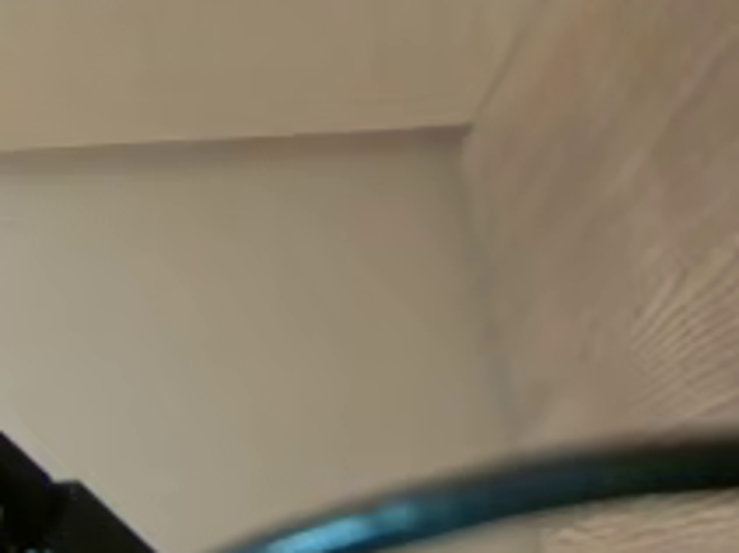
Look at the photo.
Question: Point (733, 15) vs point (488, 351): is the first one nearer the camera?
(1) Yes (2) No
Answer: 1

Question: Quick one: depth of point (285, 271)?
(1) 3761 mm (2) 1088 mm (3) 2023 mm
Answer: 2

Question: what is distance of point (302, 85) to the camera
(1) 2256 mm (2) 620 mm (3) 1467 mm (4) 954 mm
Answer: 4

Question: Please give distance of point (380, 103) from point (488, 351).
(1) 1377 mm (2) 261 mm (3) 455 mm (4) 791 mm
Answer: 2

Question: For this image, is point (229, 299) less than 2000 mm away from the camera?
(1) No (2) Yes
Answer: 2

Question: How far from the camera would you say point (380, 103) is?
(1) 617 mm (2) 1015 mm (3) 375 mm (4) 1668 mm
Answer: 2

